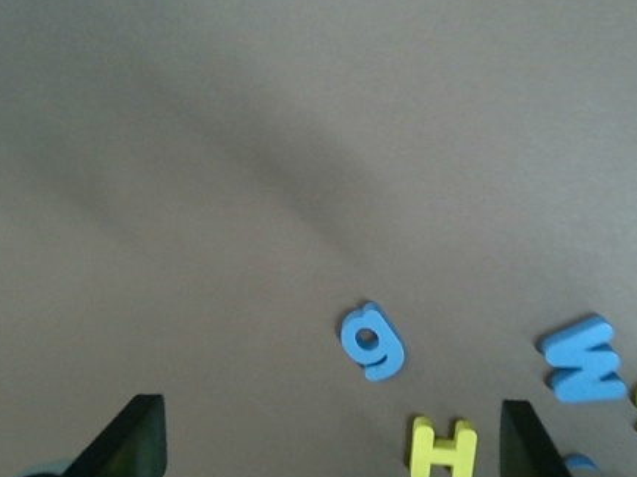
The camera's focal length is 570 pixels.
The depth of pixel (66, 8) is 241 millimetres.
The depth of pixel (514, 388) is 264 millimetres.
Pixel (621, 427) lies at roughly 263 millimetres from the camera.
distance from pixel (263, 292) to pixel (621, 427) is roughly 182 millimetres
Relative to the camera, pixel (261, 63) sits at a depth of 237 millimetres.
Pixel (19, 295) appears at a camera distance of 283 millimetres.
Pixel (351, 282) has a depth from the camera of 259 millimetres.
